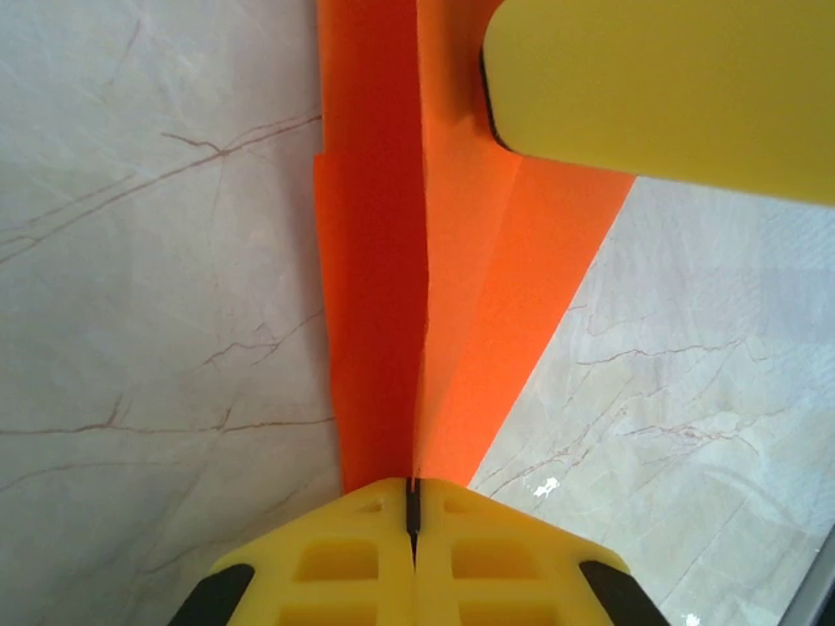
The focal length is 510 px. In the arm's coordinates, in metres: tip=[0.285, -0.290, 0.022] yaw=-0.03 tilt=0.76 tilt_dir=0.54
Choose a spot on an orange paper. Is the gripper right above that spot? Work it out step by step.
Orange paper: at (459, 241)
Spot straight below the gripper: (397, 499)
Offset right in the image ≈ 0.007 m
Offset up in the image ≈ 0.048 m
Image right, in the arm's axes = (cos(yaw), sin(yaw)) = (cos(-0.03), sin(-0.03)) = (1.000, -0.030)
Image up, in the arm's axes = (-sin(yaw), cos(yaw)) = (0.030, 1.000)
Move = offset right * image right + offset up * image up = 0.007 * (1.000, -0.030) + 0.048 * (0.030, 1.000) = (0.008, 0.048) m
Goal = tip + move = (0.285, -0.290) + (0.008, 0.048) = (0.293, -0.242) m
Length of the move = sqrt(0.008^2 + 0.048^2) = 0.049 m
Lined up (within 0.02 m)? 0.049 >= 0.02, so no
